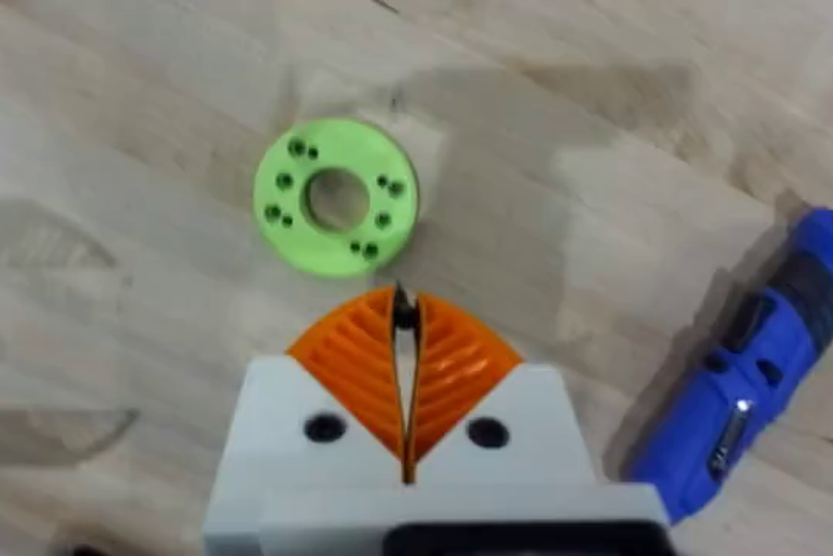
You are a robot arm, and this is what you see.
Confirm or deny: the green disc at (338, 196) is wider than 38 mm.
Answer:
yes
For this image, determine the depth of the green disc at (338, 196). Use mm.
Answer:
approx. 321 mm
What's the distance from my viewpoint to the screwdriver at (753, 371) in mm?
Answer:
approx. 311 mm
